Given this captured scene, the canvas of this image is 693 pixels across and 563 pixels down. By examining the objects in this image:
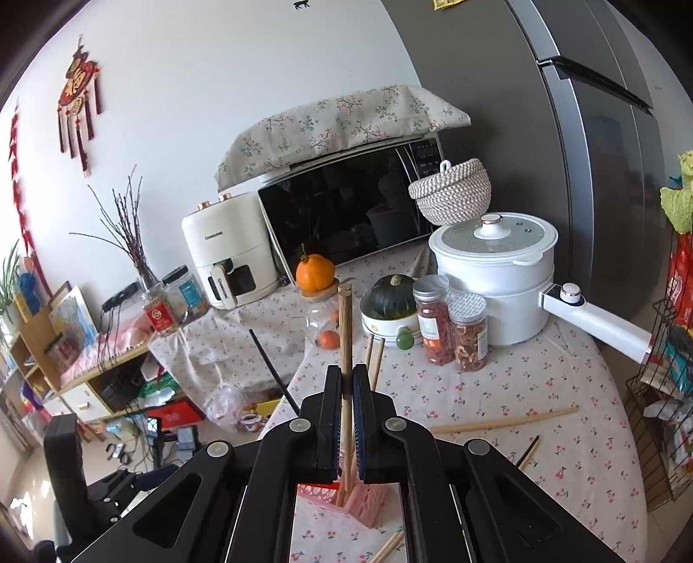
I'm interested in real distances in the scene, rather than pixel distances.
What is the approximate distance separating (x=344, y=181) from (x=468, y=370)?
1.520 feet

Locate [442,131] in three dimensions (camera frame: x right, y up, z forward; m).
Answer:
(0.328, 0.605, 0.749)

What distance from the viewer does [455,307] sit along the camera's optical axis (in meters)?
0.365

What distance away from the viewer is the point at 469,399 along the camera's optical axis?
0.354 metres

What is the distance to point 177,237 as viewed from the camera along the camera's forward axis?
80.2 centimetres

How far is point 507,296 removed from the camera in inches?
13.61

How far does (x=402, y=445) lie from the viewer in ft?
0.233

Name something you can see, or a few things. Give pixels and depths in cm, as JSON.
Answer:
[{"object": "holder", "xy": [364, 497], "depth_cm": 22.0}]

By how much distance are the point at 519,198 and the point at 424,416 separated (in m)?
0.588

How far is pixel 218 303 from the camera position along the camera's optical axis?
0.688m

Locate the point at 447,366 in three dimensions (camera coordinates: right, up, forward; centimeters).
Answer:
(16.8, -10.4, 42.7)

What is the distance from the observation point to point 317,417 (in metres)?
0.091

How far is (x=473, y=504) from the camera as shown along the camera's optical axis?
50mm

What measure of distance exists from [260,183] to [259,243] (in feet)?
0.552

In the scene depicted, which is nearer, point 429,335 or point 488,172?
point 429,335

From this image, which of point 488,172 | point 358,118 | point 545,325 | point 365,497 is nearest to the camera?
point 365,497

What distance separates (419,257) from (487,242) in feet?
1.092

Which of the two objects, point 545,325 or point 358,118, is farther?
point 358,118
